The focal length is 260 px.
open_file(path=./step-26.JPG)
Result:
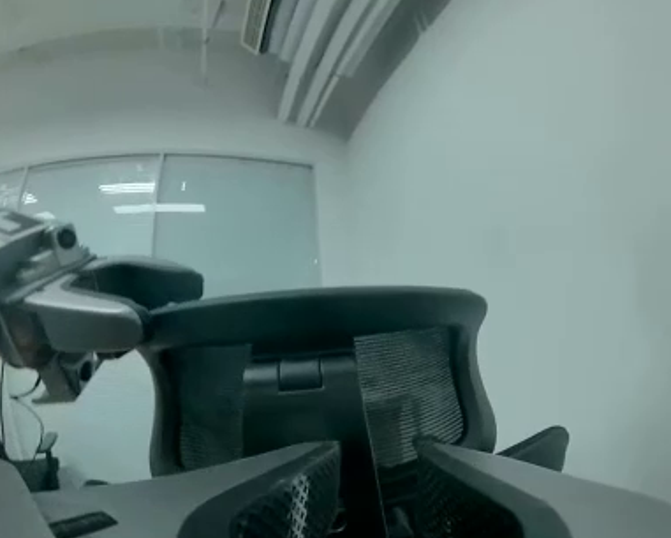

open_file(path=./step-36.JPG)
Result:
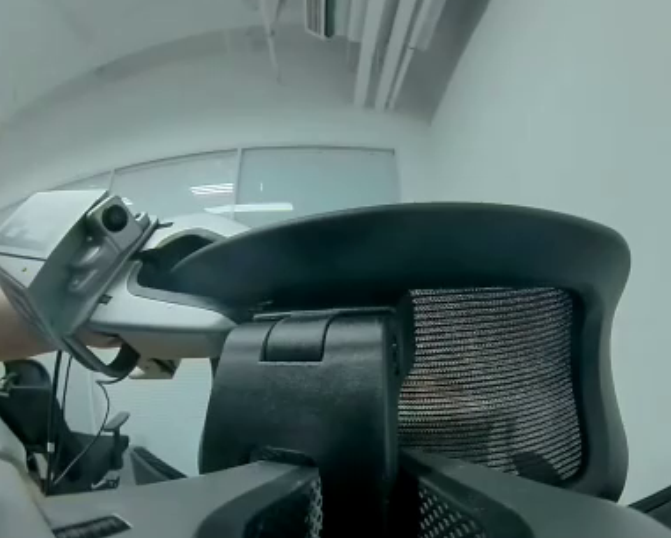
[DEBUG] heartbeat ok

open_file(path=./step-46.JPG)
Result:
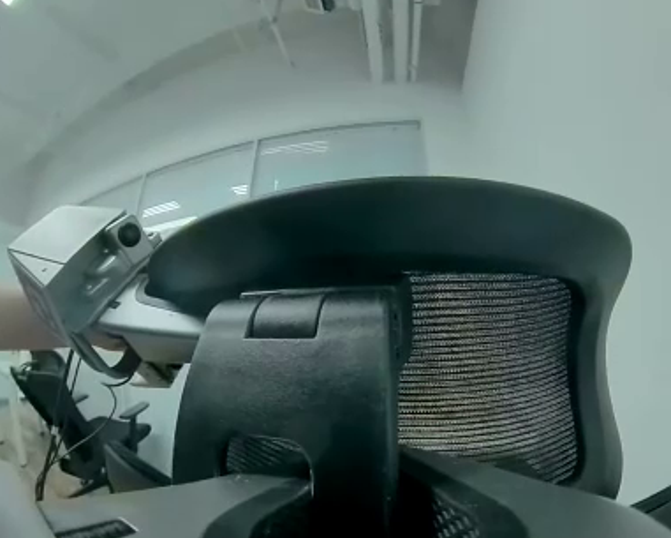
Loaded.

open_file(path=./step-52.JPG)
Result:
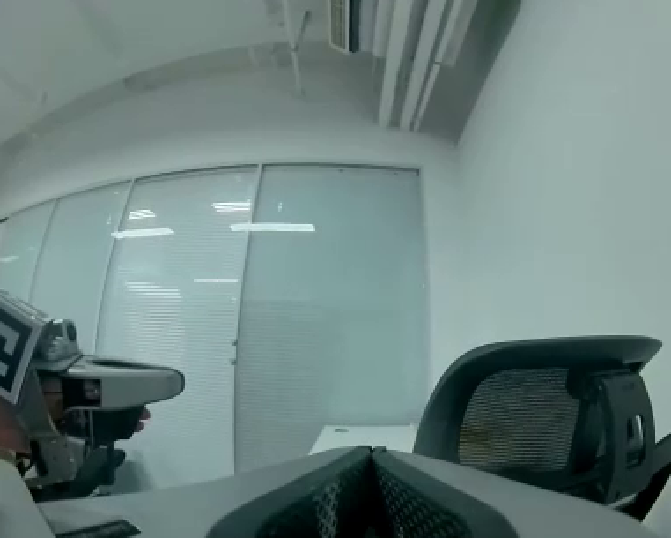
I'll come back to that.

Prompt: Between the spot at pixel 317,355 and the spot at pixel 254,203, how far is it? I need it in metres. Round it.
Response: Just about 1.0 m.

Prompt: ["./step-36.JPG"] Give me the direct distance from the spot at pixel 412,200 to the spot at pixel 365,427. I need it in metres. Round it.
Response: My estimate is 1.8 m.

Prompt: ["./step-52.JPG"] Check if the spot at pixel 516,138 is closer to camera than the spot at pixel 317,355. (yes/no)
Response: yes

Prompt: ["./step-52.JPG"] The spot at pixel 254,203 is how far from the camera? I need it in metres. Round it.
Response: 1.7 m or so.

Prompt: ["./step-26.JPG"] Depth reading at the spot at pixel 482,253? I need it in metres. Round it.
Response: Approximately 0.9 m.

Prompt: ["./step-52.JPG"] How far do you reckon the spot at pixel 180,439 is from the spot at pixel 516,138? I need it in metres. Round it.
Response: ~2.3 m

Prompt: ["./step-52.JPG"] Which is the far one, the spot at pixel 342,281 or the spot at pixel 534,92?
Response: The spot at pixel 342,281 is deeper.

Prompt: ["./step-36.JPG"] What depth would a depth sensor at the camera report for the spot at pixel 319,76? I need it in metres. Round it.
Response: Close to 1.9 m.

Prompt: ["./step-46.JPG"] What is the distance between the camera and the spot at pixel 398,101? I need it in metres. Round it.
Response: Its depth is about 1.6 m.

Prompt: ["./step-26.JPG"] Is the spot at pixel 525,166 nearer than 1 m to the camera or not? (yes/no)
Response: yes

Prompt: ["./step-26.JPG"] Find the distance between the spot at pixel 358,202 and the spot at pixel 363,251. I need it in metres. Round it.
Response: Roughly 0.4 m in a straight line.

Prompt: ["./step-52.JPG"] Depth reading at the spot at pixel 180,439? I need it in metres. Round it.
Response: Roughly 1.3 m from the viewpoint.

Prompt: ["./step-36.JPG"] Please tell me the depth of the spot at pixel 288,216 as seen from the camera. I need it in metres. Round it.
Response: Somewhere near 1.7 m.

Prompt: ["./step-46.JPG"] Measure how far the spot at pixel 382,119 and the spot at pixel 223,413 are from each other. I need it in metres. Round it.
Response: I'd say 1.8 m.

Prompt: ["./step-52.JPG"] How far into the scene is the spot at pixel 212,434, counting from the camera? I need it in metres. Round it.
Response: Estimated at 1.3 m.

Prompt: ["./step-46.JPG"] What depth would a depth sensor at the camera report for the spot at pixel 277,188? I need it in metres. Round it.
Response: The depth is 1.6 m.

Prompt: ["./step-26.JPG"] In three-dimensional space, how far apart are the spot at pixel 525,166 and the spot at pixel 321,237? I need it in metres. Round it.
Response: About 1.4 m, straight-line.

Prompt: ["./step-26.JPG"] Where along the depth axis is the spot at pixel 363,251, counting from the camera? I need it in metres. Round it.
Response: I'd estimate 1.8 m.

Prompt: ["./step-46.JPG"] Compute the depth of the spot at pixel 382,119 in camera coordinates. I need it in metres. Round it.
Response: Roughly 1.6 m.

